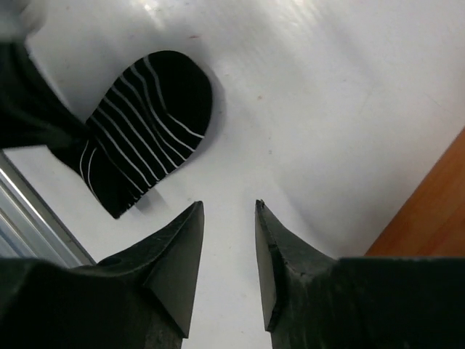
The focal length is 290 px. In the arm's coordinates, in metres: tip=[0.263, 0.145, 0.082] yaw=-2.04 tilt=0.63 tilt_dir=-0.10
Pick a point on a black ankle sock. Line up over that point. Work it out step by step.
Black ankle sock: pixel (147, 125)
Spot straight below the gripper: (257, 170)
Gap right in the image ≈ -0.084 m
Gap up in the image ≈ 0.034 m
Image right, in the arm's axes = (cos(yaw), sin(yaw)) = (cos(-2.04), sin(-2.04)) = (-0.452, -0.892)
Image up, in the arm's axes = (-sin(yaw), cos(yaw)) = (0.892, -0.452)
Move = gap right * image right + gap up * image up = -0.084 * (-0.452, -0.892) + 0.034 * (0.892, -0.452) = (0.068, 0.060) m
New position = tip + move = (0.263, 0.145) + (0.068, 0.060) = (0.331, 0.205) m
Length of the move = sqrt(0.068^2 + 0.060^2) = 0.091 m
Already lined up (within 0.02 m)? 0.091 >= 0.02, so no
